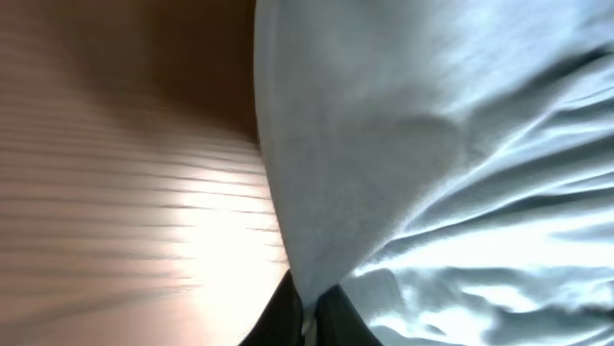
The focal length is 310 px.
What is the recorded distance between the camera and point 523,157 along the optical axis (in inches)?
5.96

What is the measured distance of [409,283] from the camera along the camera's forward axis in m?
0.17

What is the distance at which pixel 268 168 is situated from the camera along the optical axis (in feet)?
0.40

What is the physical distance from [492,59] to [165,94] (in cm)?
12.6

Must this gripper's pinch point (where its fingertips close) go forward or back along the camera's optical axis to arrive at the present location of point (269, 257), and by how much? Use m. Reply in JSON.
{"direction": "forward", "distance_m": 0.044}

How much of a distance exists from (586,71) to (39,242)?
23.6 cm

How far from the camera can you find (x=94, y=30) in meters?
0.09

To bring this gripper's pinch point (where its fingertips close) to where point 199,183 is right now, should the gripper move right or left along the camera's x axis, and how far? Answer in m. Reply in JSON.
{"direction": "left", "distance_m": 0.041}

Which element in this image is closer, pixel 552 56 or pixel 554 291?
pixel 552 56

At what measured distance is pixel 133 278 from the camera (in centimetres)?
12.7

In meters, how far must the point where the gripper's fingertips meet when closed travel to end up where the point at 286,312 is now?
0.03

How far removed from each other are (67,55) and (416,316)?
19.7 centimetres

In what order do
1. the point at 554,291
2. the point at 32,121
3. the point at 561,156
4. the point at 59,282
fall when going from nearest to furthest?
the point at 32,121 → the point at 59,282 → the point at 561,156 → the point at 554,291

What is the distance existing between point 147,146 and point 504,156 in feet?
0.51

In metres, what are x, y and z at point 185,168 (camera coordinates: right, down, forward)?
(-0.045, -0.002, 0.113)

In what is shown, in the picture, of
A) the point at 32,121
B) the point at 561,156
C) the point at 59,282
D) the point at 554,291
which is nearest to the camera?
the point at 32,121

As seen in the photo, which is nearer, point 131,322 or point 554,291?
point 131,322

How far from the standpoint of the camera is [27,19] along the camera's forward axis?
8.5 cm

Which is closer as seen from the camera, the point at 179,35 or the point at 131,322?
the point at 179,35

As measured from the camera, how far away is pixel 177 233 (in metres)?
0.12

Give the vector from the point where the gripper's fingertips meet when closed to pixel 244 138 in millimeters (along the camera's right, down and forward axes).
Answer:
(-23, -46, 19)

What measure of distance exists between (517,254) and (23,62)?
0.770ft

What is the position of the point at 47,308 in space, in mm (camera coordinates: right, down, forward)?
(-105, 54, 123)

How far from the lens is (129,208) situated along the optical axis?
0.375ft

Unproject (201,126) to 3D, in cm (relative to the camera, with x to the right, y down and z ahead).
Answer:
(-3.8, -1.6, 10.8)

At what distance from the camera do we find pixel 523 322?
8.20 inches

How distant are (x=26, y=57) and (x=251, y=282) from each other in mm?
113
